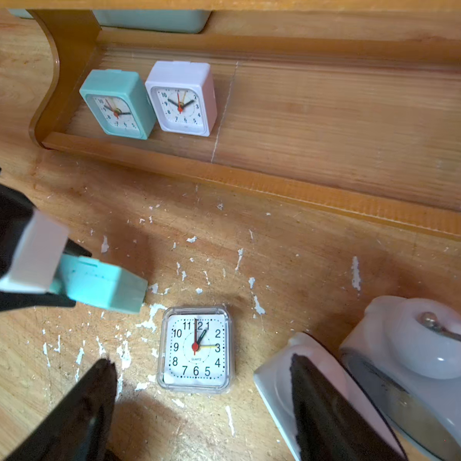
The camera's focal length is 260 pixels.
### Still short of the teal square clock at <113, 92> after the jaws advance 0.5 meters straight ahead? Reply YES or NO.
NO.

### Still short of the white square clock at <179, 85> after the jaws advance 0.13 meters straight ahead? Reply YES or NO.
YES.

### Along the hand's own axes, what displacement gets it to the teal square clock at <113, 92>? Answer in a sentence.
The TCP reaches the teal square clock at <113, 92> after a tool-frame translation of 8.9 centimeters left, 8.3 centimeters up and 22.0 centimeters forward.

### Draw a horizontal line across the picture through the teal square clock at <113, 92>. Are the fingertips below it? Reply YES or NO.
YES.

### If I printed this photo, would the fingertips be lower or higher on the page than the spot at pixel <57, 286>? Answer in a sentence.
In the photo, the fingertips appear lower than the spot at pixel <57, 286>.

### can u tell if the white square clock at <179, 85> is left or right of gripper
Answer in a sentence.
To center on the white square clock at <179, 85>, the arm must translate left.

